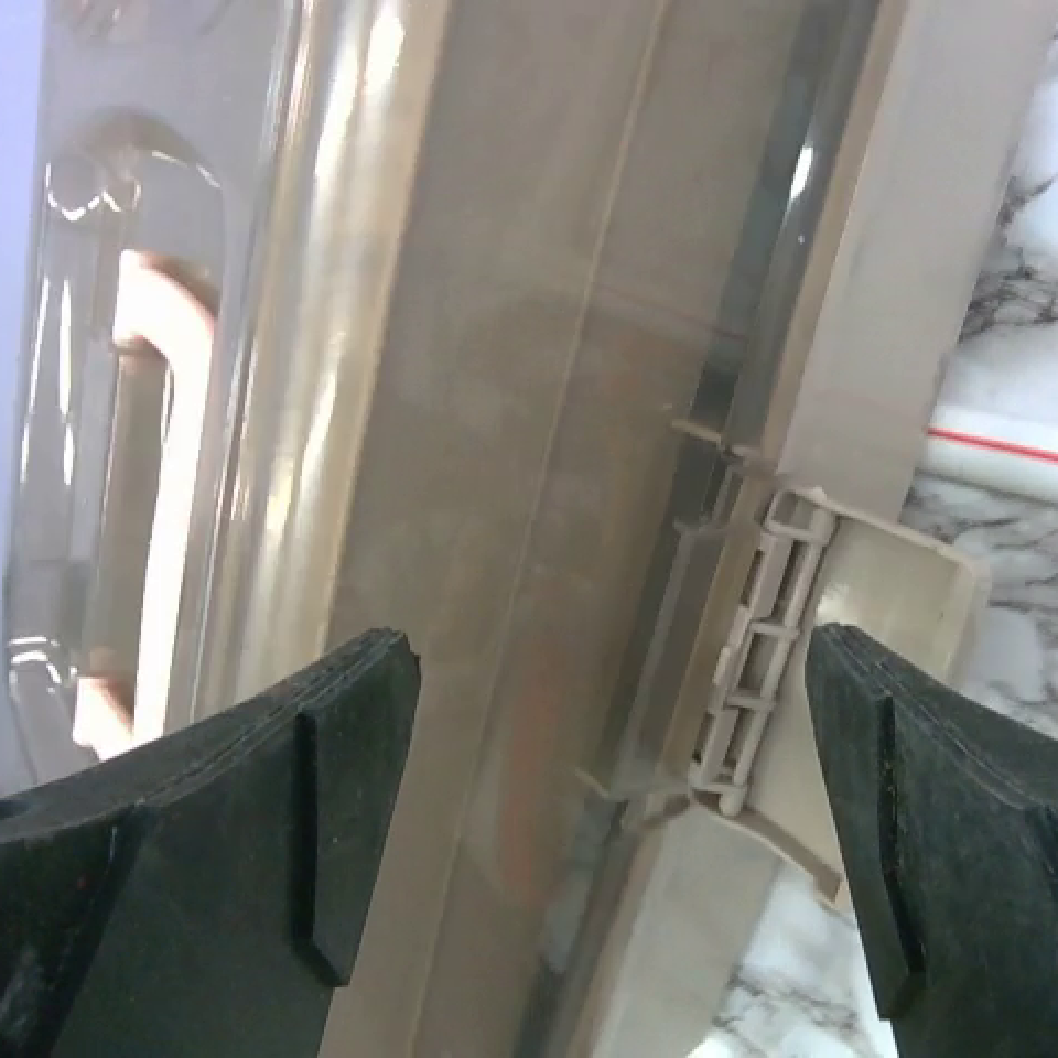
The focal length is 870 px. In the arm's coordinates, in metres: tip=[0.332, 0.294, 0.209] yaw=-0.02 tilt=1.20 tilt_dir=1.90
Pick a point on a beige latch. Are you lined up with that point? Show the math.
Beige latch: pixel (781, 640)
Going straight down, the gripper lands at: (998, 670)
Error right in the picture ~ -0.010 m
Error up in the picture ~ 0.005 m
Picture right, in the arm's axes = (cos(yaw), sin(yaw)) = (cos(-0.02), sin(-0.02)) = (1.000, -0.020)
Picture up, in the arm's axes = (-sin(yaw), cos(yaw)) = (0.020, 1.000)
Move = error right * picture right + error up * picture up = -0.010 * (1.000, -0.020) + 0.005 * (0.020, 1.000) = (-0.010, 0.005) m
Goal = tip + move = (0.332, 0.294) + (-0.010, 0.005) = (0.322, 0.299) m
Length of the move = sqrt((-0.010)**2 + 0.005**2) = 0.011 m
Lined up (within 0.02 m)? 0.011 < 0.02, so yes
